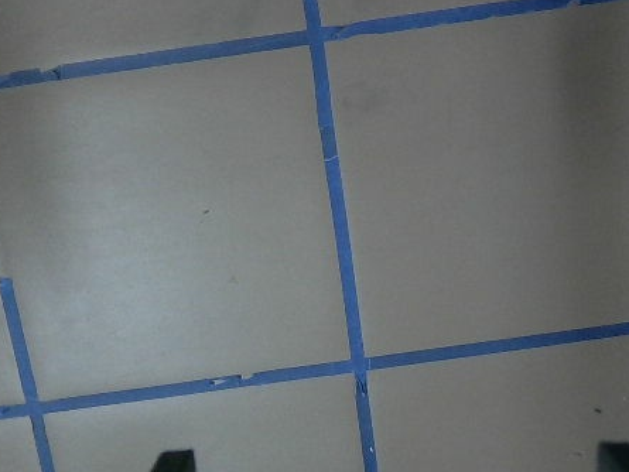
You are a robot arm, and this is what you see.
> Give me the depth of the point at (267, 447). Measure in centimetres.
50.4 cm.
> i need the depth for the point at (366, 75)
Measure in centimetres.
45.0 cm.
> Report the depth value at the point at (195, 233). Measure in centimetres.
47.5 cm.
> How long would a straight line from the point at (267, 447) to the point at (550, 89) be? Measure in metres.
0.333 m.
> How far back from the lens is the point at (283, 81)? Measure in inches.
17.8 in.
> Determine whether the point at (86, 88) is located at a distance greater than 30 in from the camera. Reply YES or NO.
NO.
